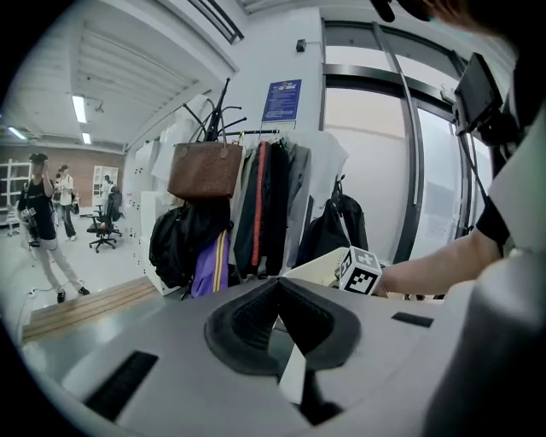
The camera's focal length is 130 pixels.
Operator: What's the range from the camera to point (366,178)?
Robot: ~98.7 cm
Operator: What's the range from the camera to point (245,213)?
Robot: ~59.9 cm
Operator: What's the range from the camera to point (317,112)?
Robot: ~92.2 cm
